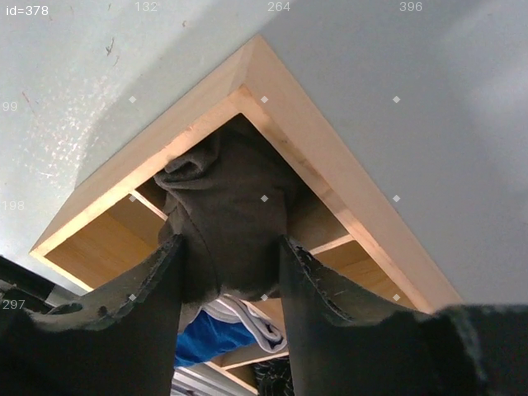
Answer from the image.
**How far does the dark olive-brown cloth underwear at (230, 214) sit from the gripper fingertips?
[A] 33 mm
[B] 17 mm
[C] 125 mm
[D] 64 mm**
[B] 17 mm

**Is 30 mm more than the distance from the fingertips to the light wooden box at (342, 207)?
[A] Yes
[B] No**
[B] No

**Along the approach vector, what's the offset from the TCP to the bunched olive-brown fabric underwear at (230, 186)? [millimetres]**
10 mm

